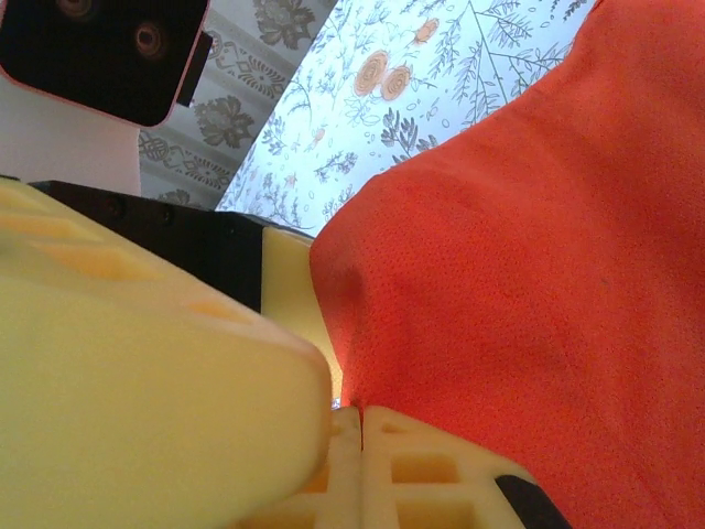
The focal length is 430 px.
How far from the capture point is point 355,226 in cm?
12.0

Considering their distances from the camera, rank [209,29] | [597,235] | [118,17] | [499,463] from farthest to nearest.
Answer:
[209,29] → [597,235] → [118,17] → [499,463]

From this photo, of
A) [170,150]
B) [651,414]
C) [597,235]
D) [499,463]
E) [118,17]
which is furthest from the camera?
[170,150]

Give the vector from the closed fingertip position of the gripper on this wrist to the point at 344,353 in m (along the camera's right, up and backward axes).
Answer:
(-0.004, 0.012, -0.022)

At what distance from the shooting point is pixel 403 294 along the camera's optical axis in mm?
114

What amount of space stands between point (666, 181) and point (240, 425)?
0.523 feet

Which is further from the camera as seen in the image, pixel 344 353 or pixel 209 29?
pixel 209 29

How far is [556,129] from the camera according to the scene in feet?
0.55

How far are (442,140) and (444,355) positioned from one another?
16.6cm

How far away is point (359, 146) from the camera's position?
1.032 feet

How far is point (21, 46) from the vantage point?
3.58 inches

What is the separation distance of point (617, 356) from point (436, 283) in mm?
65

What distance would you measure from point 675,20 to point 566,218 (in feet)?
0.28

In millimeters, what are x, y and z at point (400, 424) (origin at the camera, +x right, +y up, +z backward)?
(8, -30, -81)

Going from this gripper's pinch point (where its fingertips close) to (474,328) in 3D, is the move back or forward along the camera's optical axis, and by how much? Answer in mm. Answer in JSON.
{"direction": "forward", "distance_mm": 27}

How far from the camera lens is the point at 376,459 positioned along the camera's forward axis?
0.07m

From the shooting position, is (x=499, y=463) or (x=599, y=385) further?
(x=599, y=385)

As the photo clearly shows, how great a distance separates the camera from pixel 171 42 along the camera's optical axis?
0.11 m

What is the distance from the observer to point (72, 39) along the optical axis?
9.6cm

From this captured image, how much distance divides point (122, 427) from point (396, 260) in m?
0.09

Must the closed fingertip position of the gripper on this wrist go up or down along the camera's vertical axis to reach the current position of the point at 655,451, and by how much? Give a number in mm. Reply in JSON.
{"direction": "down", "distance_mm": 18}

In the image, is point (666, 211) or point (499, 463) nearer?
point (499, 463)

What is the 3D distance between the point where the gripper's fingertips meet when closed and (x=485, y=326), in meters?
0.05

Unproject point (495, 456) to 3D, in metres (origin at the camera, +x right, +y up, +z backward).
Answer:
(0.023, -0.031, -0.069)

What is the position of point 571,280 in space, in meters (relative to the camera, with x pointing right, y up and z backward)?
(0.069, -0.005, -0.138)

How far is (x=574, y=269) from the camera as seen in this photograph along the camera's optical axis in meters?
0.14

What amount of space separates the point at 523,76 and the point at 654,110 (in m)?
0.08
